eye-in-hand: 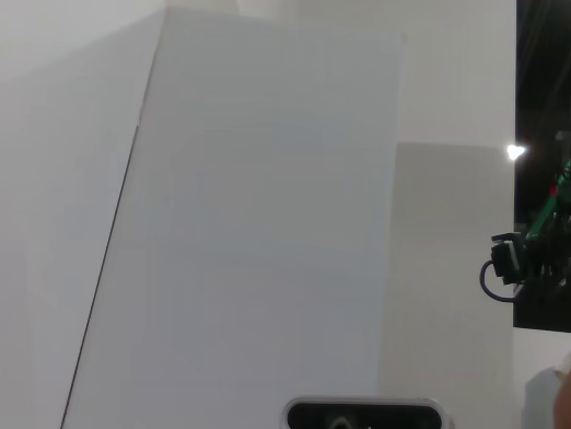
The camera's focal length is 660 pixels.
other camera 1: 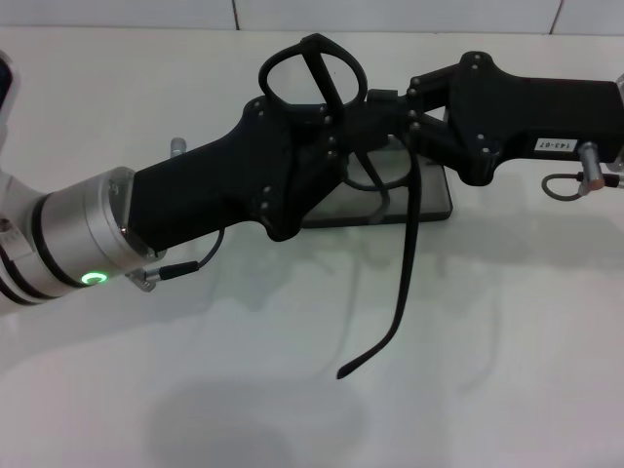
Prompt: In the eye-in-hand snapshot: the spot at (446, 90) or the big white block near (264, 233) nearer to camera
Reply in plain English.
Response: The big white block near (264, 233) is nearer.

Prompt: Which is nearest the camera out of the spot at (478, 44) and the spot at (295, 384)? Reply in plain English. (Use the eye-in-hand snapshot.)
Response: That's the spot at (295, 384).

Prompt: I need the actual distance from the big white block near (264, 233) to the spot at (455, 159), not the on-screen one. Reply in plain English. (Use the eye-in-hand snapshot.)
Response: roughly 46.9 inches

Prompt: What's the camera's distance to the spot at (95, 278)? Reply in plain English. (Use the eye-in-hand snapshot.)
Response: Around 34.6 inches.

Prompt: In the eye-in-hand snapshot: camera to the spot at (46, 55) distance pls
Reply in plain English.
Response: Maybe 28.5 inches.

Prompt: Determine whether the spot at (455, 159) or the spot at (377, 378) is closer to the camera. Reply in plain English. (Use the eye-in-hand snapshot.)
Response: The spot at (377, 378) sits closer.

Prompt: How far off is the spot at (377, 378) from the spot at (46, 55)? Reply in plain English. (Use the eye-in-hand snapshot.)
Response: About 21.3 inches.

